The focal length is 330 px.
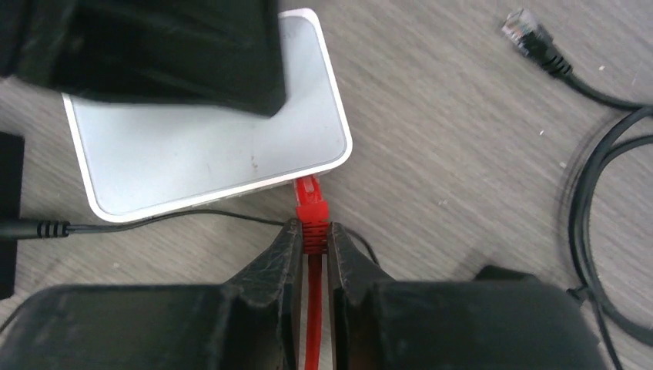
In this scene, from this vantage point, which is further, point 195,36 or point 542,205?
point 542,205

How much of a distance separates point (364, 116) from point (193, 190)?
8.8 cm

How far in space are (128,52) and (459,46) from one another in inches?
6.26

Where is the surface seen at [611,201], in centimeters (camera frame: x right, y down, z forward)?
(16.4, 0.7, 18.7)

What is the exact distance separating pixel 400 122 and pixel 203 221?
10.6 centimetres

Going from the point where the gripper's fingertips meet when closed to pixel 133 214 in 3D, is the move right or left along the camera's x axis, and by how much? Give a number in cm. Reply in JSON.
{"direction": "left", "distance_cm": 6.5}

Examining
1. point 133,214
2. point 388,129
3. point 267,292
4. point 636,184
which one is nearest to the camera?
point 267,292

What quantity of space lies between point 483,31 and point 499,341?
19.3 cm

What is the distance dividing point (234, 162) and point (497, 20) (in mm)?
164

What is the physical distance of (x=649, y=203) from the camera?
0.629 feet

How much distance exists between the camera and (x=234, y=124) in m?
0.13

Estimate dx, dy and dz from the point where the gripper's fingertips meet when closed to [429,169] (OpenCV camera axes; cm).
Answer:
(5.7, -2.8, 2.0)

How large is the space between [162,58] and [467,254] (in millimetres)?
158

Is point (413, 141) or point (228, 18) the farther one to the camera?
point (413, 141)

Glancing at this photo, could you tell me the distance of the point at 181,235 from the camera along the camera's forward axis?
14.7 cm

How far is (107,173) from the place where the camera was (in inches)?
4.64

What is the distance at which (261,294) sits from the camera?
7.1cm

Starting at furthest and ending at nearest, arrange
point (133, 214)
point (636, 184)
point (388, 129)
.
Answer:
point (636, 184) > point (388, 129) > point (133, 214)

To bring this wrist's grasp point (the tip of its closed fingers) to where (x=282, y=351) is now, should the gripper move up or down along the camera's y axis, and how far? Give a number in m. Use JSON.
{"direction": "down", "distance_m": 0.021}

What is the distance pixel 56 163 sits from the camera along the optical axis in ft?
0.46

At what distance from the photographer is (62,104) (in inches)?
5.57

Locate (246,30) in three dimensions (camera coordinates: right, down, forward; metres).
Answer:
(-0.022, -0.046, 0.096)

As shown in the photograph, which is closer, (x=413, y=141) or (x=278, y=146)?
(x=278, y=146)

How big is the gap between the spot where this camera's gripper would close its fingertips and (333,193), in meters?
0.02

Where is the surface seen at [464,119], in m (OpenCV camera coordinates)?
(0.075, -0.036, 0.174)

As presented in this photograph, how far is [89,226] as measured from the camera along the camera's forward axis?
139 millimetres

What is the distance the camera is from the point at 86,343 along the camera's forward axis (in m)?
0.03
